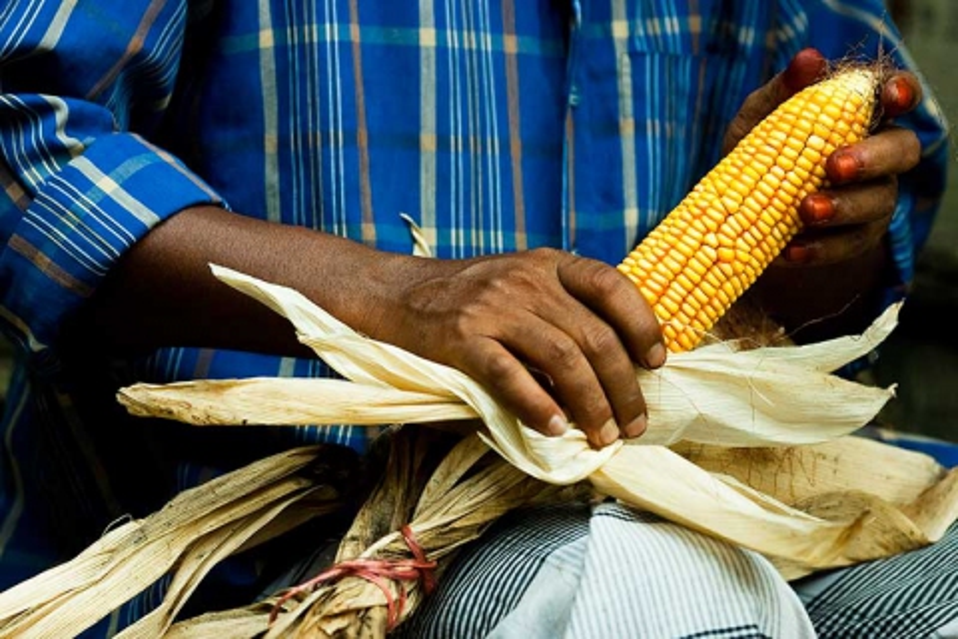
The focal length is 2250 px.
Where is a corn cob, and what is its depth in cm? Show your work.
Location: (747, 206)
Opposite edges: (655, 312), (867, 68)
Span in pixels = sqrt((867 - 655)^2 + (312 - 68)^2) = 323 px
Physical span: about 13.5 cm
Depth = focal length * physical span / span in pixels = 2250 * 13.5 / 323 = 94.0 cm
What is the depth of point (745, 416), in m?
0.911
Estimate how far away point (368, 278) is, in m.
0.919
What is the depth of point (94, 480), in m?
1.092
